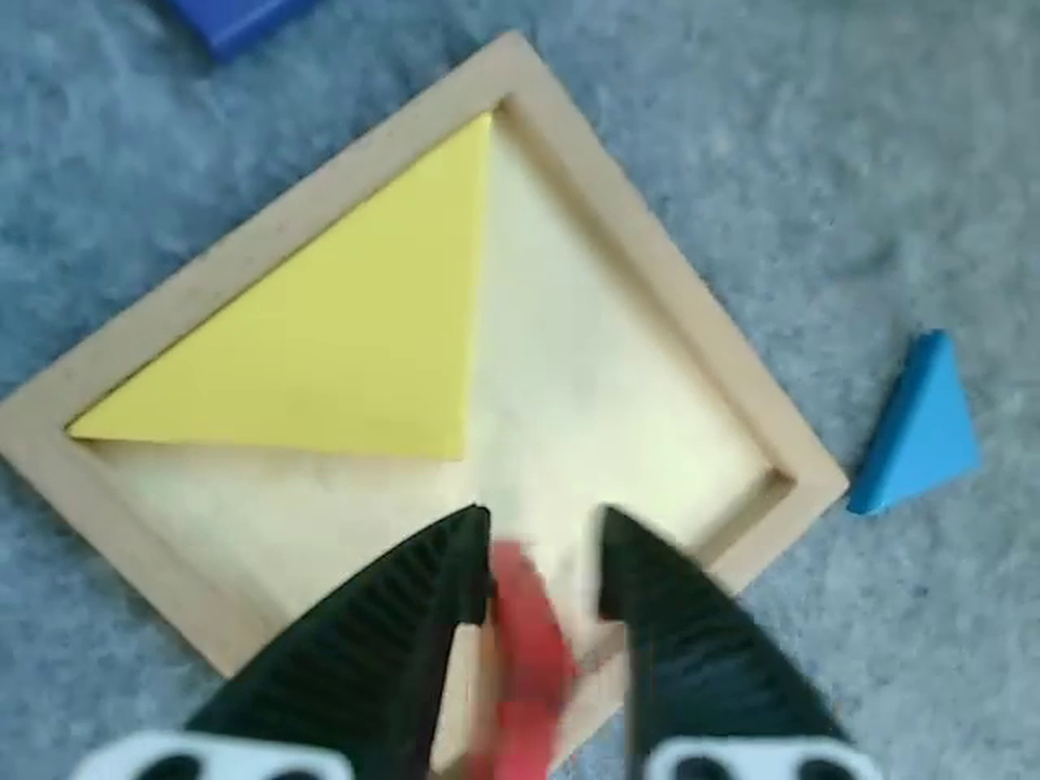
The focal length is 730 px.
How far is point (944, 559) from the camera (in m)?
0.183
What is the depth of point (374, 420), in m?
0.136
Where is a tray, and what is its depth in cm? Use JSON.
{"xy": [658, 277], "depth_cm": 15.4}
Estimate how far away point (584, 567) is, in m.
0.155
